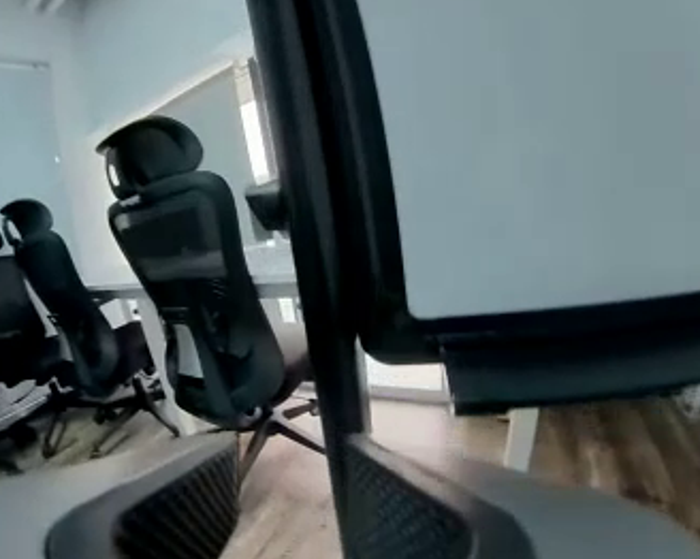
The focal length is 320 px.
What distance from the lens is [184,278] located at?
76.2 centimetres

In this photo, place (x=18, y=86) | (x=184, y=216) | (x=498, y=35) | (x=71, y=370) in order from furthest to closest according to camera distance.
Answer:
(x=18, y=86)
(x=71, y=370)
(x=184, y=216)
(x=498, y=35)

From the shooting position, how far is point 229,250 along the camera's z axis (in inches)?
26.50

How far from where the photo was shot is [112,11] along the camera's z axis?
4.589 feet

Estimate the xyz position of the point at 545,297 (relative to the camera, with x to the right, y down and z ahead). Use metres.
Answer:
(0.077, 0.007, 0.121)

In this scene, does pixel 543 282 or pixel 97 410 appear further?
pixel 97 410

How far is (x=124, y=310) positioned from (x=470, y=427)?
81.31 inches

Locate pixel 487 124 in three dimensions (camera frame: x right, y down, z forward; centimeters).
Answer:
(5.1, -5.5, 11.0)

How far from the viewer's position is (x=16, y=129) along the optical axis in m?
1.216

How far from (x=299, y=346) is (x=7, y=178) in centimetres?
203.8

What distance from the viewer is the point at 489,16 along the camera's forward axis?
0.324 ft

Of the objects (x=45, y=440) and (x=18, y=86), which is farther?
(x=18, y=86)

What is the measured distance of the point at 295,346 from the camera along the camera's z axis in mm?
946

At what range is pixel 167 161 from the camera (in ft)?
2.081

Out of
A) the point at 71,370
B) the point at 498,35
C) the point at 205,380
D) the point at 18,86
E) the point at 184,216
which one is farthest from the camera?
the point at 18,86

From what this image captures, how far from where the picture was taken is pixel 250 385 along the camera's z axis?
2.662 feet

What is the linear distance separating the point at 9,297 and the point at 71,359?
79.7 cm

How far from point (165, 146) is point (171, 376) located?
689 millimetres

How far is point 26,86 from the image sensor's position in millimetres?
1235

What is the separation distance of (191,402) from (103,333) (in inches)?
19.80

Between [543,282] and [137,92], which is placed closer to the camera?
[543,282]

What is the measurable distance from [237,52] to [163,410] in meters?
1.794

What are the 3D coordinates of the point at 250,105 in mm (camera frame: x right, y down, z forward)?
(-474, -892, 1464)
